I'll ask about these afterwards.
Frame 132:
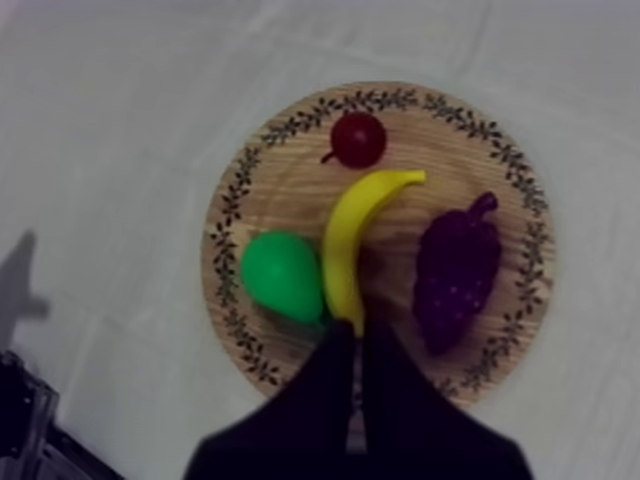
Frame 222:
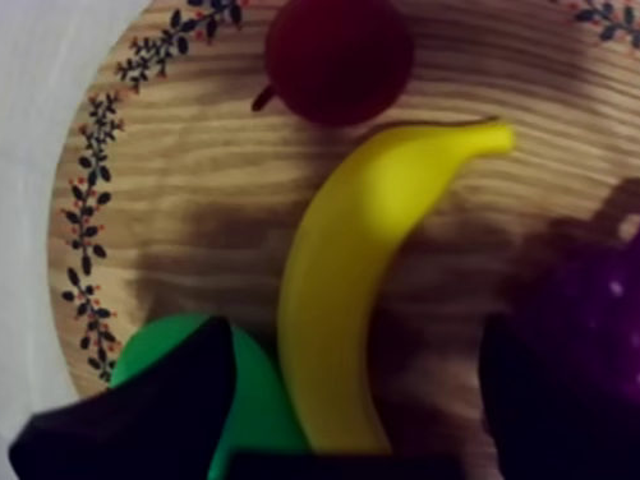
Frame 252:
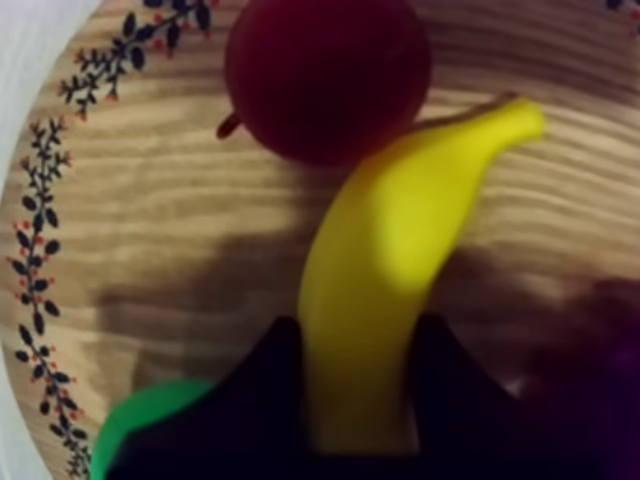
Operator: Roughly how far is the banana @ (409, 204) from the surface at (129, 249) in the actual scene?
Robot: 92 mm
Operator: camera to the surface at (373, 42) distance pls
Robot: 97 mm
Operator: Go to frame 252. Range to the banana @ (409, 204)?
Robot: 116 mm
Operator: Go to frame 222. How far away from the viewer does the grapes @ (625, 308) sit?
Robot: 125 mm
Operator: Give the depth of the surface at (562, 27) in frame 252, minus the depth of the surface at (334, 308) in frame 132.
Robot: -276 mm
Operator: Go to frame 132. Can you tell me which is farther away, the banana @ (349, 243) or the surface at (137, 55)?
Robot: The surface at (137, 55)
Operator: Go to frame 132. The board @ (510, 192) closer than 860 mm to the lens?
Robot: Yes
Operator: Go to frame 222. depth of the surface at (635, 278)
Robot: 127 mm
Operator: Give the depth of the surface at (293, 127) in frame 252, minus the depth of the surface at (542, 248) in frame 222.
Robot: -66 mm
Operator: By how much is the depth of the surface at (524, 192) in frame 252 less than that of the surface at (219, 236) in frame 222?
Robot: 62 mm
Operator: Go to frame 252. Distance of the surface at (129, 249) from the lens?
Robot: 154 mm
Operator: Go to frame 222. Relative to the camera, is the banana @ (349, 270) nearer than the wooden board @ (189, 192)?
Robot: Yes
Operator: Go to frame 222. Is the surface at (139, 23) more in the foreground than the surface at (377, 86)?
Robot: No
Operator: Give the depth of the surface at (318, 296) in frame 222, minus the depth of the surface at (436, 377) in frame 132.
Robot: -227 mm
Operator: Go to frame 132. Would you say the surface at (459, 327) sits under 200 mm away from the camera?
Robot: No
